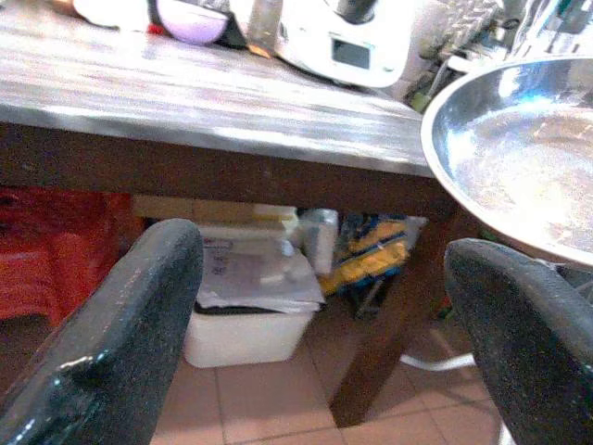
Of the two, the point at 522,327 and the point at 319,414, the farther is the point at 319,414.
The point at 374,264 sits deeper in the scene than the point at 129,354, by 34.8 inches.
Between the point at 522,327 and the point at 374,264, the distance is 35.0 inches.
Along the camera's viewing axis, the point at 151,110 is 14.1 inches out.
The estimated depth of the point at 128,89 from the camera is 15.5 inches.
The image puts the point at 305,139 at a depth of 16.9 inches.
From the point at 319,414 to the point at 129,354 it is 37.6 inches.
